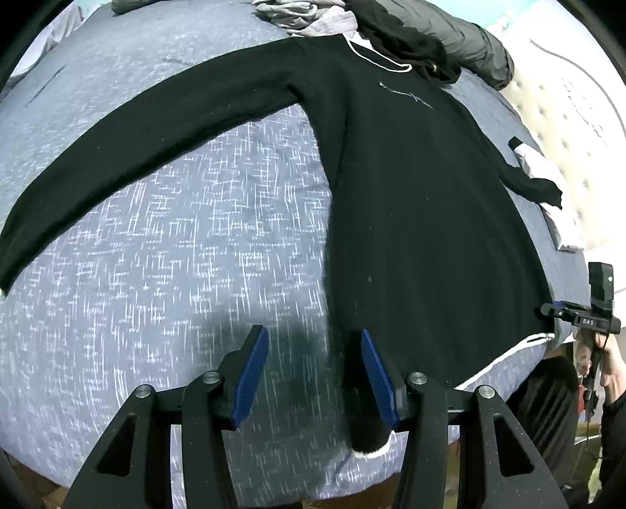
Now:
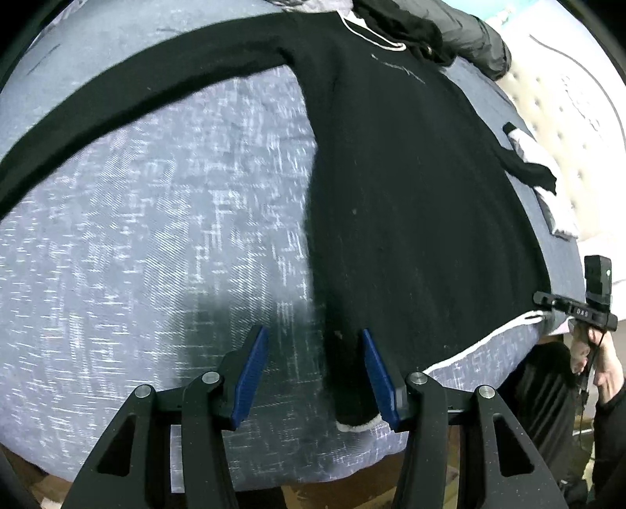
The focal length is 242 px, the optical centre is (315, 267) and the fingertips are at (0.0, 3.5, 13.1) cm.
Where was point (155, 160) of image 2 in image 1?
[177, 219]
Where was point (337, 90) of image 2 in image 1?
[347, 123]
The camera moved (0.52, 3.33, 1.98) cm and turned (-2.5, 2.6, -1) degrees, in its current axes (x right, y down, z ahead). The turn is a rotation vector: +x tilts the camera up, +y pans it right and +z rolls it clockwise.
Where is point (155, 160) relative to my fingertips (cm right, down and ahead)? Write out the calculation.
In image 1: (177, 219)
Lens distortion: too large to triangulate
Depth: about 14.0 cm
Right of the camera: about -12.1 cm
Down from the camera: about -8.0 cm
Offset = (right, down, depth) - fingertips = (-12.1, -8.0, 14.0) - (0.0, 3.5, 13.1) = (-12.1, -11.5, 0.9) cm
Between the fingers? no
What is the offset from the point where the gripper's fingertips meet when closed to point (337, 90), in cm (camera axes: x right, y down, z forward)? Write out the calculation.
In image 1: (347, 123)
Lens distortion: too large to triangulate
Depth: about 21.4 cm
Right of the camera: about 2.5 cm
Down from the camera: about -19.6 cm
Offset = (right, down, depth) - fingertips = (2.5, -19.6, 21.4) - (0.0, 3.5, 13.1) = (2.5, -23.1, 8.3) cm
Between the fingers? no
